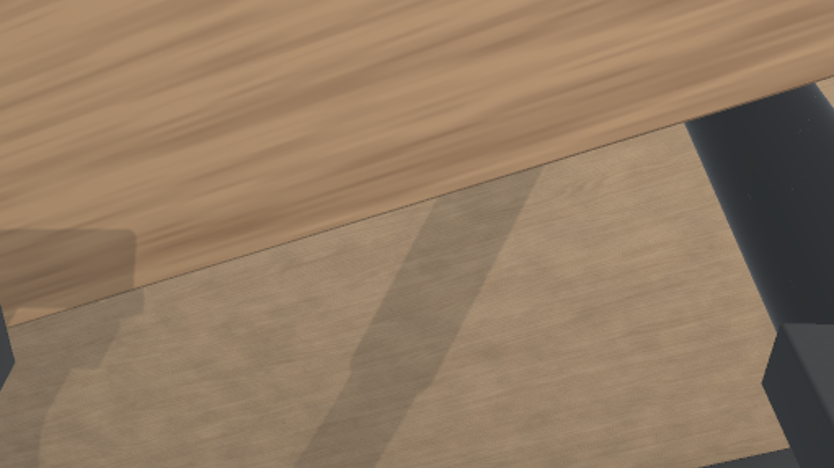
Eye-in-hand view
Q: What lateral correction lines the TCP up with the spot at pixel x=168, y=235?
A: From here, 3.2 inches left.
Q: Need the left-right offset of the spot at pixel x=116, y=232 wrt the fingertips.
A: Roughly 3.9 inches left.
